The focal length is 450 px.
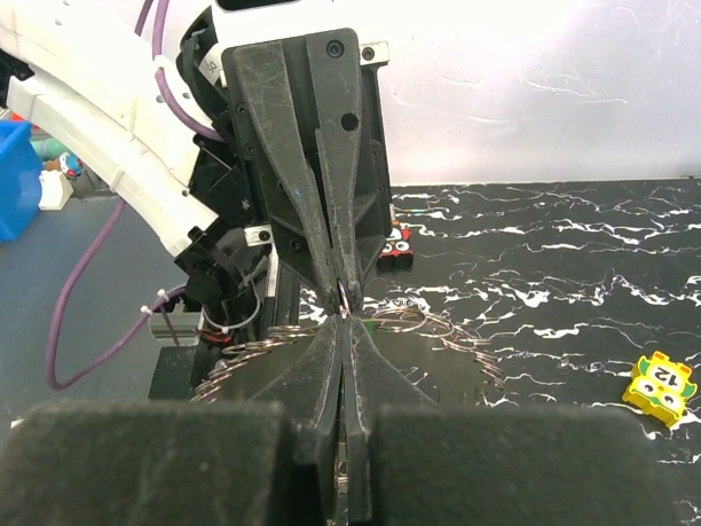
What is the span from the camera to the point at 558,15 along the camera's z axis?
1.949ft

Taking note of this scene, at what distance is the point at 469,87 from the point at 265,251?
0.409 metres

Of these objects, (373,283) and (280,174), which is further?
(373,283)

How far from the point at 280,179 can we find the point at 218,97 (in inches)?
5.52

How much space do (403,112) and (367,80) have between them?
50.6cm

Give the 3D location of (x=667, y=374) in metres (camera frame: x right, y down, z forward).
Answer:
(0.327, 0.115, 0.459)

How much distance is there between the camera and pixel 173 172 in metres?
0.350

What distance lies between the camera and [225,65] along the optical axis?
19.8 centimetres

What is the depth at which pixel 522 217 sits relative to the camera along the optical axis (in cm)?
66.2

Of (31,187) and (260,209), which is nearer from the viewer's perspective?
(260,209)

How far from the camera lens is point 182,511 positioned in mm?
29

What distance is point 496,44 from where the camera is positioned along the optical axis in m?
0.618

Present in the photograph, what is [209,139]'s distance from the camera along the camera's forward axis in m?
0.323

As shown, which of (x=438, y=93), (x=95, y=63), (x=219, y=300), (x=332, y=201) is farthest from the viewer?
(x=438, y=93)

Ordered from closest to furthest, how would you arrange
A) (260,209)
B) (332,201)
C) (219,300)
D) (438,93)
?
1. (332,201)
2. (260,209)
3. (219,300)
4. (438,93)

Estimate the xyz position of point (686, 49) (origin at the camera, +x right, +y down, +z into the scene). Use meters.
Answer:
(0.473, -0.300, 0.631)

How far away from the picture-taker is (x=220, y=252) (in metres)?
0.417

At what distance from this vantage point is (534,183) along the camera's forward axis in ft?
2.352

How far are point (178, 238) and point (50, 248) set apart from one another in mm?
344

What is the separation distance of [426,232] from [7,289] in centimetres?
56.6

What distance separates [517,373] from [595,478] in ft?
1.619

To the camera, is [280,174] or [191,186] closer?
[280,174]

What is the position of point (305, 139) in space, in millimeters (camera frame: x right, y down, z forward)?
(-20, -54, 195)
